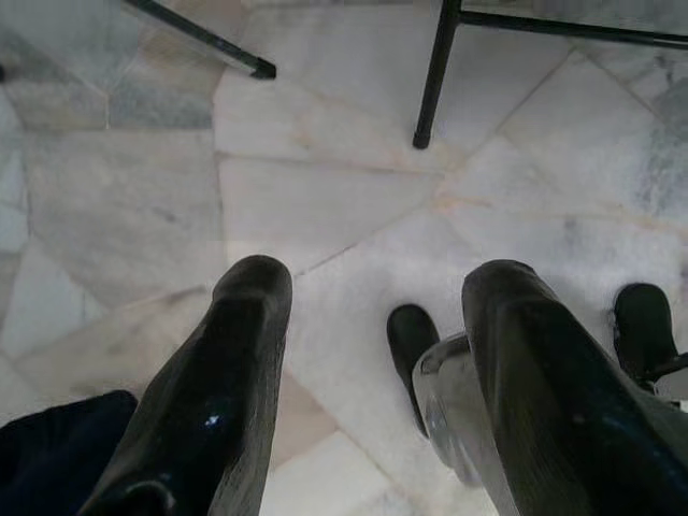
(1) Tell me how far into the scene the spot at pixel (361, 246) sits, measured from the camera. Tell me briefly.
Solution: Relative to the camera, the spot at pixel (361, 246) sits at a depth of 63.5 cm.
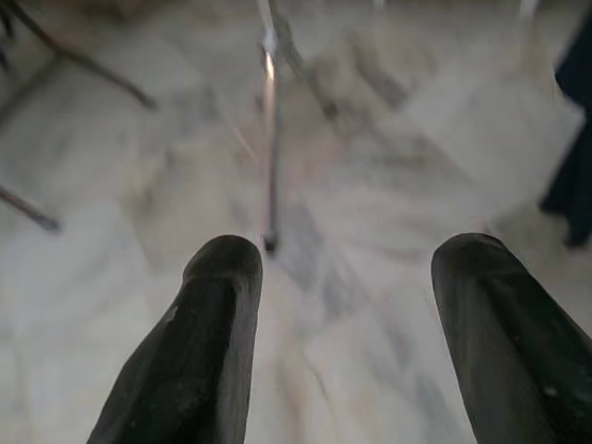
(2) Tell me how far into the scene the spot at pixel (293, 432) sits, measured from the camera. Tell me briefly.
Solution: Relative to the camera, the spot at pixel (293, 432) sits at a depth of 66.2 cm.
